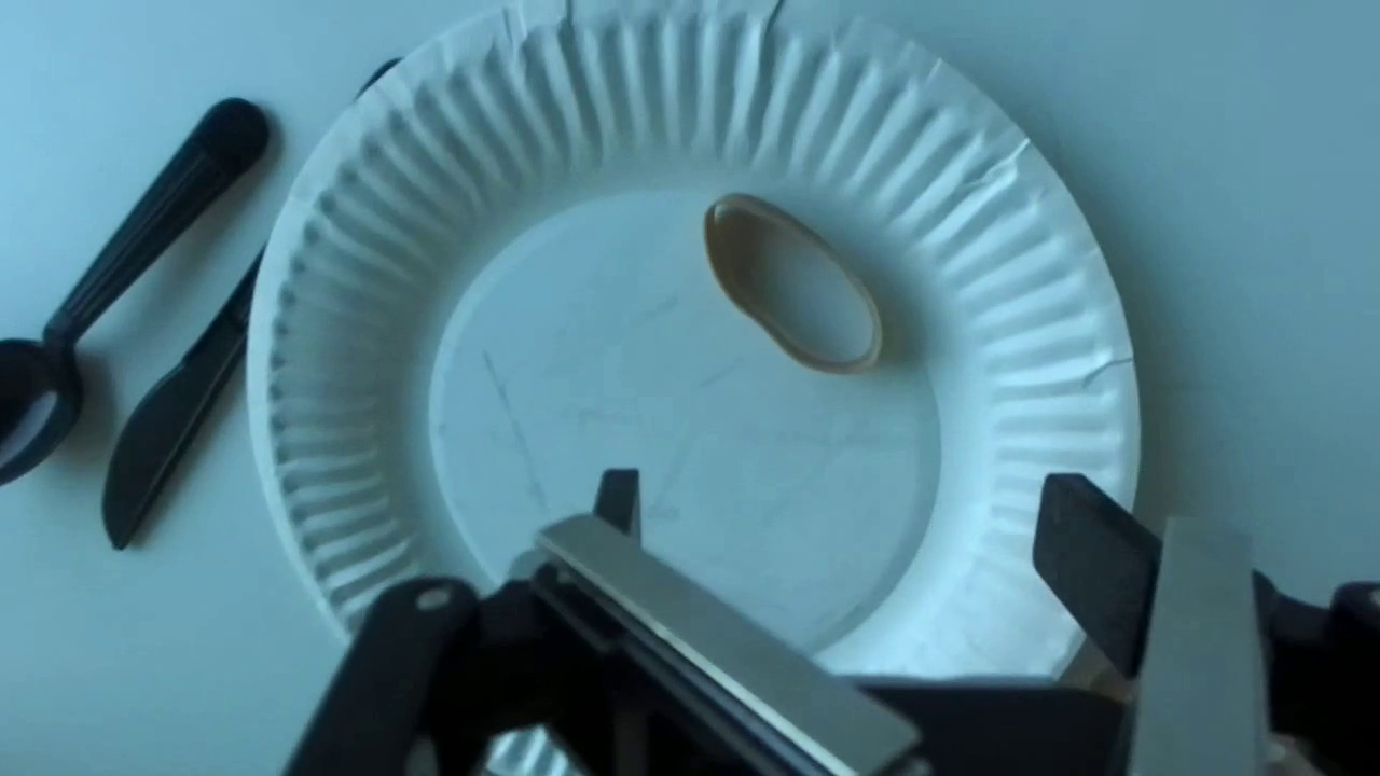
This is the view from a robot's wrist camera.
**Question:** Any idea how wide the tan strip is? No need to be exact.
**Answer:** about 26 mm

**Question:** Length of the tan strip (longest side)? No need to be exact.
**Answer:** about 57 mm

